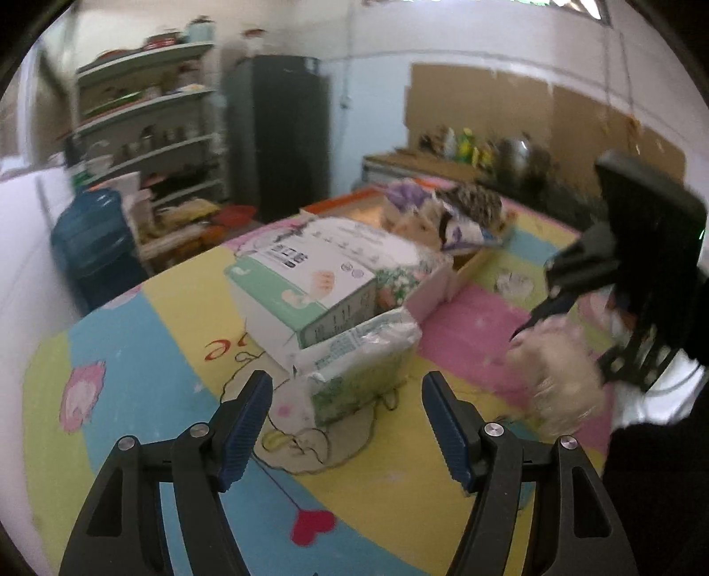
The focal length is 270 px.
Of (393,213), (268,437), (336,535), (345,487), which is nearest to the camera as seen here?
(336,535)

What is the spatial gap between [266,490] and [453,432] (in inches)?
4.56

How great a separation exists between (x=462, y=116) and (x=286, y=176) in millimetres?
1315

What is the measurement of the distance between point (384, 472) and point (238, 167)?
2199 mm

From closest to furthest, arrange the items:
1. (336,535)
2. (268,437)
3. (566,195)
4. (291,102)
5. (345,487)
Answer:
(336,535) < (345,487) < (268,437) < (566,195) < (291,102)

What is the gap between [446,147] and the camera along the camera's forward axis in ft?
4.450

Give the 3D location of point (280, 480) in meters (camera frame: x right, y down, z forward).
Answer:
(-0.040, 0.103, 0.132)

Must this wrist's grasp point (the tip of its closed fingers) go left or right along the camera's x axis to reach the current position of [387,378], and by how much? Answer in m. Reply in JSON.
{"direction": "right", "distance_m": 0.024}

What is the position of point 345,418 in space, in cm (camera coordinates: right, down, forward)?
(-0.3, 7.4, 16.7)

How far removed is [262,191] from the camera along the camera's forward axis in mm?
1777

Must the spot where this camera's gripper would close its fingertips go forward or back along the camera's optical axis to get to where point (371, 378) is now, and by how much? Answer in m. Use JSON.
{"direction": "forward", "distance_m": 0.024}

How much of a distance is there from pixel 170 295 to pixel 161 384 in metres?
0.126

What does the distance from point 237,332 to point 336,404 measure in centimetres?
12.0

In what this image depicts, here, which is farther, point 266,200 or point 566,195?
point 266,200

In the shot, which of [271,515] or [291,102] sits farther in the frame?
[291,102]

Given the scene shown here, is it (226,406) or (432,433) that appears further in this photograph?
(432,433)

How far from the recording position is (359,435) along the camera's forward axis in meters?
0.157

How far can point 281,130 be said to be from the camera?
1618mm

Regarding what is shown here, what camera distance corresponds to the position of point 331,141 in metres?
2.021

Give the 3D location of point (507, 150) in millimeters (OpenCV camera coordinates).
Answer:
(666, -646, 880)

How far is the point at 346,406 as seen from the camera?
15.9 centimetres

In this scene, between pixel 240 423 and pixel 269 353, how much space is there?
0.414 feet

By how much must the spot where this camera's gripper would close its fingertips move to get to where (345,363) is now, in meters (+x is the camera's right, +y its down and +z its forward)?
(-0.002, -0.004, 0.007)

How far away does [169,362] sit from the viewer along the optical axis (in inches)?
7.59

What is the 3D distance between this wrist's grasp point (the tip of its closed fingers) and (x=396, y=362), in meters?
0.039

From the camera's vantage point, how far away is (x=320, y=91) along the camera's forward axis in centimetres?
177.0

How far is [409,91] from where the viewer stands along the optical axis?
4.425 ft
